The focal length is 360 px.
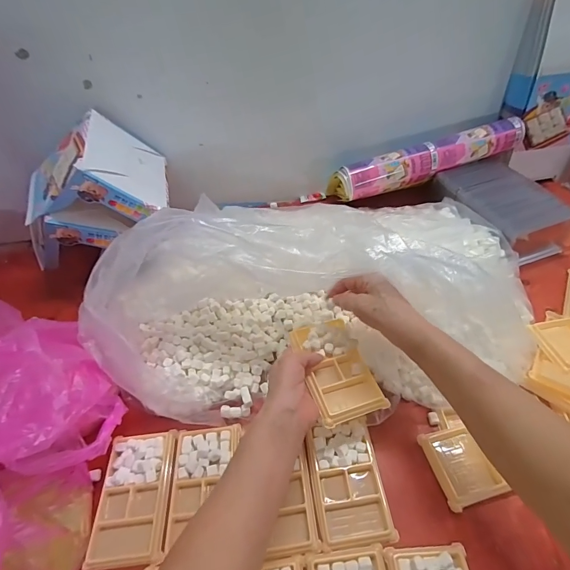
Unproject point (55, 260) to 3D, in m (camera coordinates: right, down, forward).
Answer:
(-0.394, -0.041, 0.637)

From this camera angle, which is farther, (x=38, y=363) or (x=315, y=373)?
(x=315, y=373)

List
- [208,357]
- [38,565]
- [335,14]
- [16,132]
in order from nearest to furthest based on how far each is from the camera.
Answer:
1. [38,565]
2. [208,357]
3. [16,132]
4. [335,14]

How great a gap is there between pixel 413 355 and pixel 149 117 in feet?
2.006

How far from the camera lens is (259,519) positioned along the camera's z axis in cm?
30.3

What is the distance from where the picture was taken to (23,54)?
1.909 ft

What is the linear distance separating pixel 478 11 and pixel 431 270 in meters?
0.629

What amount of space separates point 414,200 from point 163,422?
0.636 meters

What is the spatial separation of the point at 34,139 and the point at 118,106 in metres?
0.170

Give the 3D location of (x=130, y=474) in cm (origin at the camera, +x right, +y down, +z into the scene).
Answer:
(-18.5, 22.7, 43.8)

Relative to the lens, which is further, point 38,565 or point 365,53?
point 365,53

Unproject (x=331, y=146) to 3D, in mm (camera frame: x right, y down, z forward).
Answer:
(123, -360, 938)

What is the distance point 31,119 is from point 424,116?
2.595ft

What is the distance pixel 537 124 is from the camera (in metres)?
0.691

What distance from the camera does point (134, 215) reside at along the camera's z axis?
0.586 meters

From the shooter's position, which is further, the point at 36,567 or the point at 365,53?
the point at 365,53

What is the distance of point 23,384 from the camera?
372 millimetres

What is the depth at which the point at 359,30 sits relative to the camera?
0.818 meters

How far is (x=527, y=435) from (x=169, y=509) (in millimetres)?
375

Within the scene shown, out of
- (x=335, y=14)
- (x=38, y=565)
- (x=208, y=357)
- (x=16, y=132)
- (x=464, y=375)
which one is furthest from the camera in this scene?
(x=335, y=14)

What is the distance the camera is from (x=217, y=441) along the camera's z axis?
1.491 ft

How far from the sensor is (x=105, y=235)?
609mm

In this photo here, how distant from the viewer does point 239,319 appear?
22.17 inches
